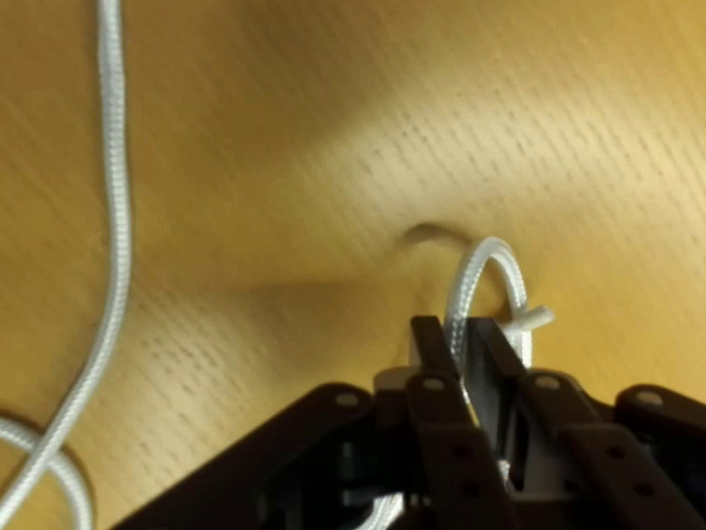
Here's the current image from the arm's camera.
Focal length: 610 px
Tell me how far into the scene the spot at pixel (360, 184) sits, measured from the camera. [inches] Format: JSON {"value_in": 7.8}
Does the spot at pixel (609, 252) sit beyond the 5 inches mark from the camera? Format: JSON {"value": true}
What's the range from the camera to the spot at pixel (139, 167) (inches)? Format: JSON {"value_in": 7.3}
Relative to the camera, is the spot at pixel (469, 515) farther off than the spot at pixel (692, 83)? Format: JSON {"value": false}
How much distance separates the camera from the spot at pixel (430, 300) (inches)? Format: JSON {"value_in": 8.3}
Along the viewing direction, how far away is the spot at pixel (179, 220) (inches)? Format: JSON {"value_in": 7.5}
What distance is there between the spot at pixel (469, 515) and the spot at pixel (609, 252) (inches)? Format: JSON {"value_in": 6.3}
